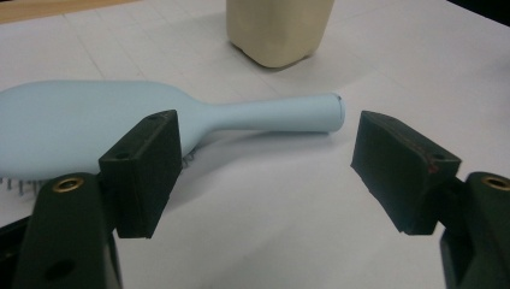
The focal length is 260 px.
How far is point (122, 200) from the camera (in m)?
0.075
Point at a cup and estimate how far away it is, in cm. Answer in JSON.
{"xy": [279, 28], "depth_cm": 21.6}
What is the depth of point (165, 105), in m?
0.162
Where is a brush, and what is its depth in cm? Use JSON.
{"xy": [120, 118], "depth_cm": 14.7}
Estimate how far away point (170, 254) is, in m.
0.144
